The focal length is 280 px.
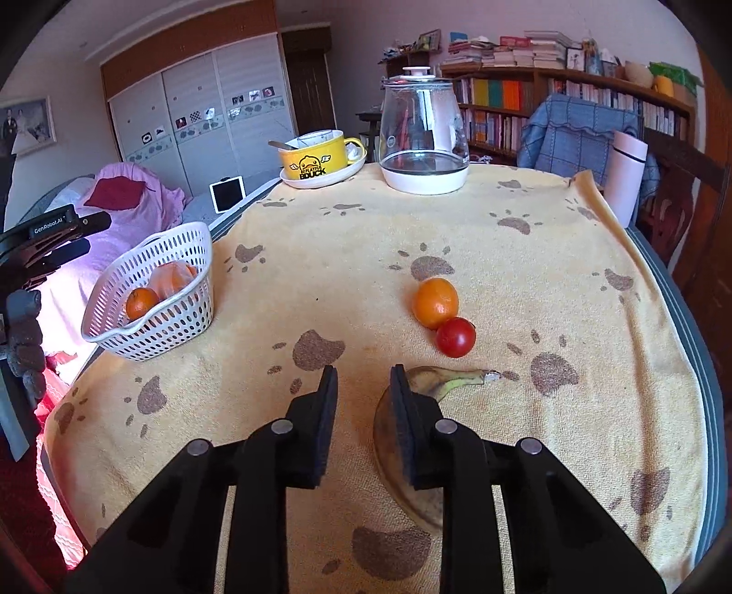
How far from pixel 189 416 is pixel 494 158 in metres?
1.723

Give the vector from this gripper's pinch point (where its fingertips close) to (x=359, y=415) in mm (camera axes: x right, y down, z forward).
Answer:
(-4, 39, 47)

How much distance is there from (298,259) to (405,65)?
2.731 meters

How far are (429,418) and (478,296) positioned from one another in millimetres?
183

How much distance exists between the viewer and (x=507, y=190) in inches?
15.76

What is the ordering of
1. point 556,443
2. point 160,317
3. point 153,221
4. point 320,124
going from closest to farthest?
1. point 556,443
2. point 160,317
3. point 153,221
4. point 320,124

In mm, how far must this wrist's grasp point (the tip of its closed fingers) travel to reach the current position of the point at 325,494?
80

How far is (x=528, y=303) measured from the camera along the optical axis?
22.7 centimetres

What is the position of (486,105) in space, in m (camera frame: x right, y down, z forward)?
(0.761, -1.212, 1.312)

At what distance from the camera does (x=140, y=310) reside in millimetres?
210

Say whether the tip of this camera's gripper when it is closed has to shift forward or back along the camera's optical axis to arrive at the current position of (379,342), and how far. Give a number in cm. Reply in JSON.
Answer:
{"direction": "forward", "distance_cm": 9.1}

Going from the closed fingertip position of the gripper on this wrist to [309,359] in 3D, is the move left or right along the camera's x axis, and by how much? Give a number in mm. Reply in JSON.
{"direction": "left", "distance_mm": 43}

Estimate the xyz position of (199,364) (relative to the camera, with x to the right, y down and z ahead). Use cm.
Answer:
(-14.7, 5.7, 21.8)

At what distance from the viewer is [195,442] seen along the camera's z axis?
65 mm

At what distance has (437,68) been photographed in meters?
1.647

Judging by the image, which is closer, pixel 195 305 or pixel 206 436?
pixel 206 436

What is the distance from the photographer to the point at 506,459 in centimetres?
6.5

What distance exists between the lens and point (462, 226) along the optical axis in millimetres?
324

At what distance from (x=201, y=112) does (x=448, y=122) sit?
11.854ft

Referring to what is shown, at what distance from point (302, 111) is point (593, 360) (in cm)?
558.3

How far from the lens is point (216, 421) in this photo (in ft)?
0.581

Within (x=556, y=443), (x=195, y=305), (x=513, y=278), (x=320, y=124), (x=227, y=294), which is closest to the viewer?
(x=556, y=443)

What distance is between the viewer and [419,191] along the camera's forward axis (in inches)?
16.07

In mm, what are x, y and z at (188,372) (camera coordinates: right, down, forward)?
(-157, 64, 212)

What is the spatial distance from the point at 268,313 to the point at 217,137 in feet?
11.916

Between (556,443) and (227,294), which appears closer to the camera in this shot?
(556,443)
